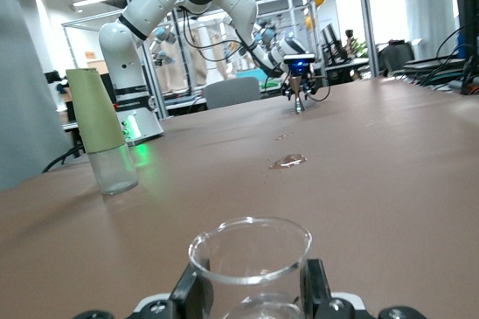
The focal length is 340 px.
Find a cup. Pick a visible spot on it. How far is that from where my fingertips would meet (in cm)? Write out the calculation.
Where the fingertips would meet: pixel (257, 274), depth ≈ 16.4 cm
Cup: pixel (248, 262), depth ≈ 16.6 cm
Forward = object depth - fingertip depth = 16.6 - 16.4 = 0.2 cm
Right of the fingertips ≈ -0.4 cm
Down from the fingertips ≈ -0.5 cm
Distance = sqrt(forward^2 + right^2 + down^2) = sqrt(0.2^2 + (-0.4)^2 + (-0.5)^2) = 0.7 cm
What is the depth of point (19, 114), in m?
1.64
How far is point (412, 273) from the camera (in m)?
0.27
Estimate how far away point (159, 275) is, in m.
0.33
